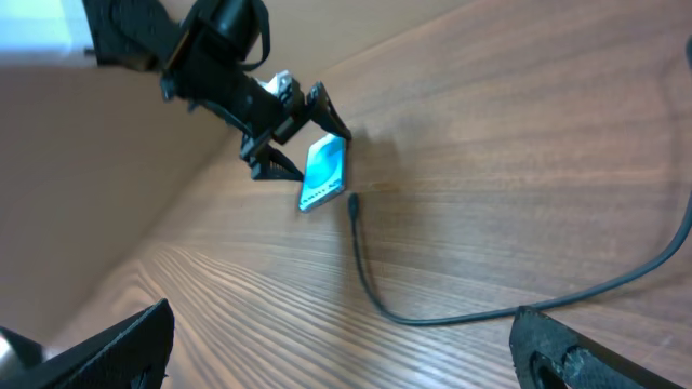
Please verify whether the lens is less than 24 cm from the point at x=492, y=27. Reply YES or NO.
NO.
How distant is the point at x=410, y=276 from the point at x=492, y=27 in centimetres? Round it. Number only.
36
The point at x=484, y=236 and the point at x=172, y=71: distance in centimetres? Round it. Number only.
31
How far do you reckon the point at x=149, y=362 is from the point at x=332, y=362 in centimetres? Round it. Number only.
20
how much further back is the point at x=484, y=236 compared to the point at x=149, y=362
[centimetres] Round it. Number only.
17
